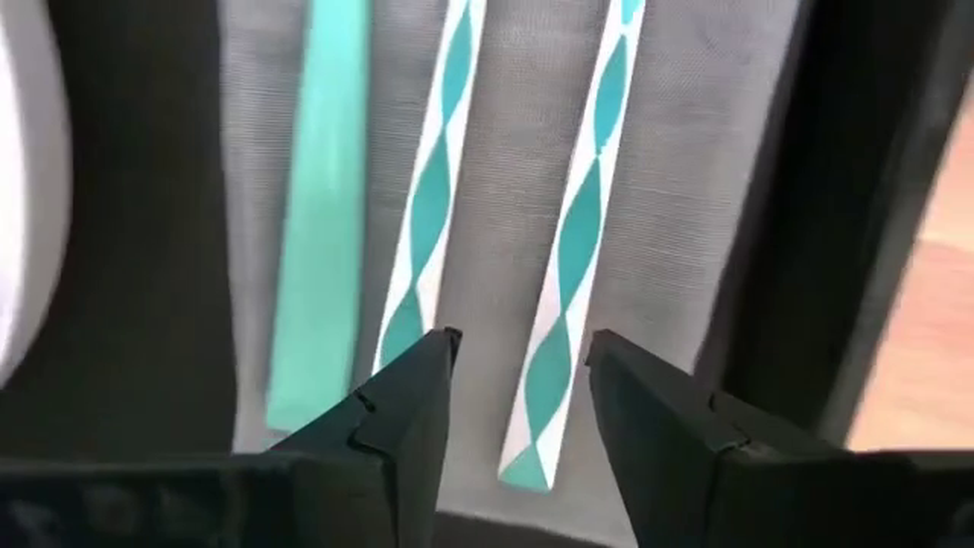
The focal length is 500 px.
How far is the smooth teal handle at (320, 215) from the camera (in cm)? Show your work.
Physical size: about 1.7 cm
Opposite edges: (286, 212), (362, 219)
Size in pixels = sqrt((362 - 286)^2 + (219 - 212)^2) = 76 px
Depth = focal length * physical size / size in pixels = 500 * 1.7 / 76 = 11.2 cm
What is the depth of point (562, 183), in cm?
10.6
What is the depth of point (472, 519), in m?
0.145
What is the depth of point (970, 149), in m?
0.104
